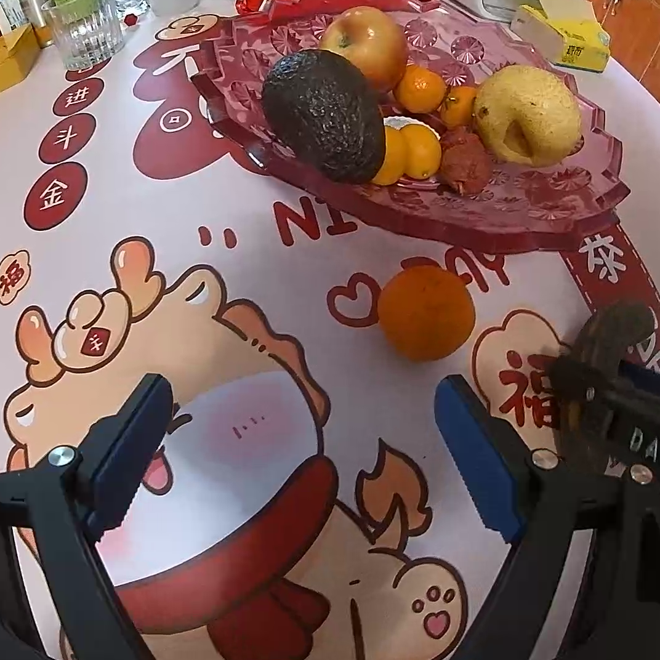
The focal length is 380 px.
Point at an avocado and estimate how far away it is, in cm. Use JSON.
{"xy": [323, 117], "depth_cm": 16.0}
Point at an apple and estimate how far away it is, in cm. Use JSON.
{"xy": [366, 44], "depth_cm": 20.6}
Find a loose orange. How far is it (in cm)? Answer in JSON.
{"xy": [426, 313], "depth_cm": 15.1}
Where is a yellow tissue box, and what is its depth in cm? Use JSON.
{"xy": [563, 34], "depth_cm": 31.9}
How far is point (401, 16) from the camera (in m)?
0.262
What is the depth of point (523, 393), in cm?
16.7
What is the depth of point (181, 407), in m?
0.164
